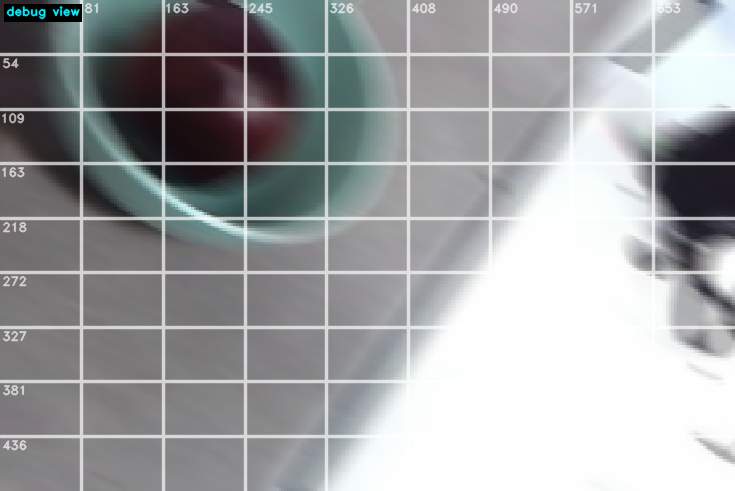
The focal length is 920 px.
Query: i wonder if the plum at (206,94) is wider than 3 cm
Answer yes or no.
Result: Yes
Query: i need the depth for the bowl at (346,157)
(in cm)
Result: Approximately 33.3 cm.
